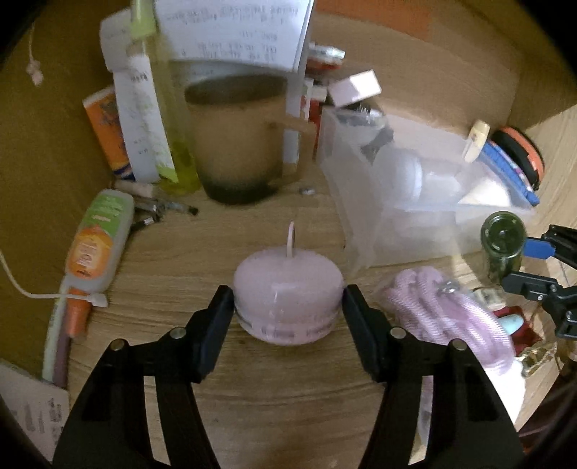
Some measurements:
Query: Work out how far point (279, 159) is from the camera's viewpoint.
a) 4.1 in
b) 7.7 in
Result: b
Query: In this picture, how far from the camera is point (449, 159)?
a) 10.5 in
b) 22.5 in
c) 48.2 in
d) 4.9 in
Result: a
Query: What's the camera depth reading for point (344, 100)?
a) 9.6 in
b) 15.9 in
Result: a
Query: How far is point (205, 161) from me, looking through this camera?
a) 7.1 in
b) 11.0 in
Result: a
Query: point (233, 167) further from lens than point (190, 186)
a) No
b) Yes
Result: a
